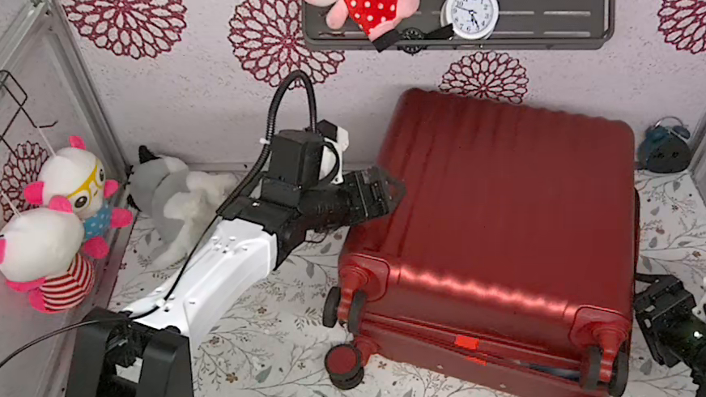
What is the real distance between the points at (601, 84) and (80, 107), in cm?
97.3
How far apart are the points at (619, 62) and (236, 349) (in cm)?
85.0
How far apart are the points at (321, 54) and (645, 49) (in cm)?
58.6
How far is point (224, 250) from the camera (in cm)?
60.0
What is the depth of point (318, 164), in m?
0.72
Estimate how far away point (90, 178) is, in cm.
96.2
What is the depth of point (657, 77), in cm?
113.1
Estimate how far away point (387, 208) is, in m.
0.79
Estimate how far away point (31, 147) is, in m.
0.97
